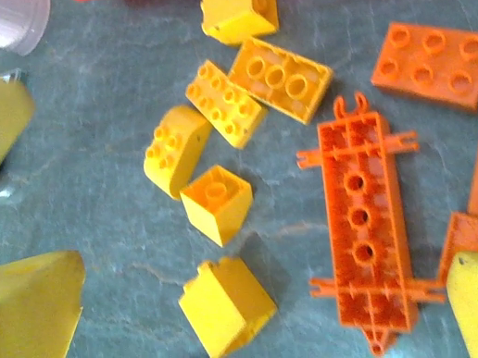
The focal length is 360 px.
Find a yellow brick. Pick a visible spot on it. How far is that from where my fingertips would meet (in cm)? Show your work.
Where the fingertips would meet: pixel (267, 268), depth: about 9.3 cm
Yellow brick: pixel (227, 303), depth: about 19.0 cm
Forward = object depth - fingertip depth = 19.0 - 9.3 = 9.7 cm
Right of the fingertips: about -2.1 cm
Down from the fingertips: about 5.5 cm
Straight-line distance = sqrt(forward^2 + right^2 + down^2) = sqrt(9.7^2 + (-2.1)^2 + 5.5^2) = 11.3 cm
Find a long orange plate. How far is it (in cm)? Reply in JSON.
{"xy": [363, 224], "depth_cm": 17.2}
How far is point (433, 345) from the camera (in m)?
0.162
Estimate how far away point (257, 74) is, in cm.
22.3
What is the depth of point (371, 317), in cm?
16.2
